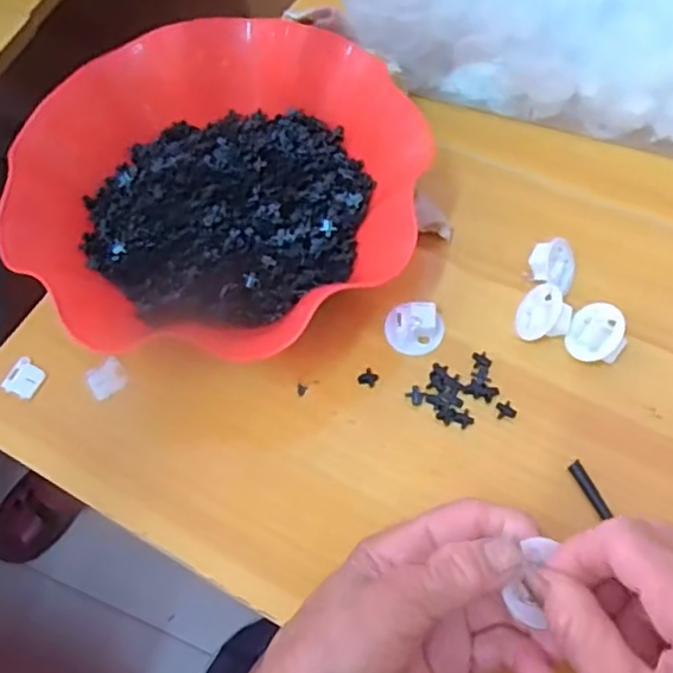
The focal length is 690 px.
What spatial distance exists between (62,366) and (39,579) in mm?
485

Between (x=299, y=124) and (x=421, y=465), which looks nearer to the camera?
(x=421, y=465)

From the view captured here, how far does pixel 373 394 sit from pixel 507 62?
215mm

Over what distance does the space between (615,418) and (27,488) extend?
0.671 metres

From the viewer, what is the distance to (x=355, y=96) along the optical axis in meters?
0.398

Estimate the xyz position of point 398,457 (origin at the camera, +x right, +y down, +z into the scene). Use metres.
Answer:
(0.032, 0.062, 0.361)

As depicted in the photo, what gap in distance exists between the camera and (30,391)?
0.376 m

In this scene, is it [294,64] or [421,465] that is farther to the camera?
[294,64]

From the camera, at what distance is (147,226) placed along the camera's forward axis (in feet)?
1.240

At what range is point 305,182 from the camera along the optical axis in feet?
1.343

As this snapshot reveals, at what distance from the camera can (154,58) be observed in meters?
0.405

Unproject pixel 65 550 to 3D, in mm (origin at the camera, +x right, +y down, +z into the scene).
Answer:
(-300, 235, 783)

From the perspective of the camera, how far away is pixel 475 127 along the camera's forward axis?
1.446ft

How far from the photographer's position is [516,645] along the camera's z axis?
0.287 meters

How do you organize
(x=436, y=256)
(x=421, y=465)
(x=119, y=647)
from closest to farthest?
(x=421, y=465) → (x=436, y=256) → (x=119, y=647)

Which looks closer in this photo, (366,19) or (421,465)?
(421,465)

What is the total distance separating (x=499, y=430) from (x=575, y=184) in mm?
180

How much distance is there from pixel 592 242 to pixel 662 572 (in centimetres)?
24.8

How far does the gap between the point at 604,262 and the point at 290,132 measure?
0.684 ft

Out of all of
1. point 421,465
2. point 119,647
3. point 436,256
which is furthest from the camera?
point 119,647

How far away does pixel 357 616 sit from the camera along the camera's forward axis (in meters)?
0.270

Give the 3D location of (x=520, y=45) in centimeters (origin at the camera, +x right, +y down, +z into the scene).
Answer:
(11.0, -17.3, 40.3)

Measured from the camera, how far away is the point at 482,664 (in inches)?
11.53
